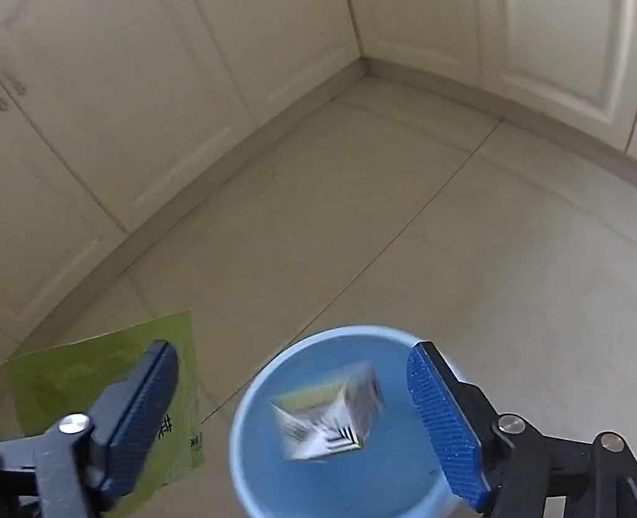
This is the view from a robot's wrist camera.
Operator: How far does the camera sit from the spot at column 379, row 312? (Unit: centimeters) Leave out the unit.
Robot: 72.5
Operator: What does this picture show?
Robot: A gripper's two jaws are seen above a tiled floor with a blue container holding a crumpled wrapper, a green packet at the left, and pale cabinets behind.
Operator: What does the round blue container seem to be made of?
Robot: It seems to be made of plastic.
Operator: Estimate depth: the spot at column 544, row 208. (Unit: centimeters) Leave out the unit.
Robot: 74.4
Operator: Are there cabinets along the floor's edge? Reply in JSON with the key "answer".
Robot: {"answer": "yes"}
